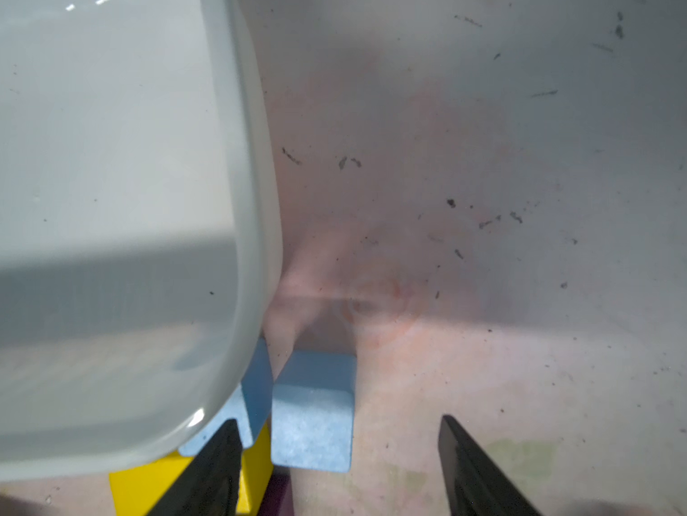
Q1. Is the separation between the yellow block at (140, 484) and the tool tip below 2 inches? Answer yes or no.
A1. No

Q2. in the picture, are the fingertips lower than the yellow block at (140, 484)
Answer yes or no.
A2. No

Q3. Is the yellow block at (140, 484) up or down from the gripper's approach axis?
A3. Down

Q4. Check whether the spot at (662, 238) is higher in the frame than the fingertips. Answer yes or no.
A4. Yes

